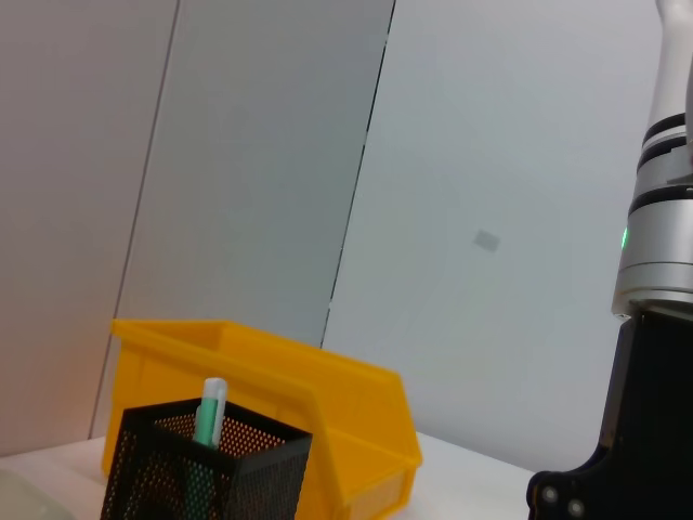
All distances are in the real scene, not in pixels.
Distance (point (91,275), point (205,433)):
24.4 cm
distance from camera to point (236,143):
68.5 cm
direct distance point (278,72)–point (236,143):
10.5 cm
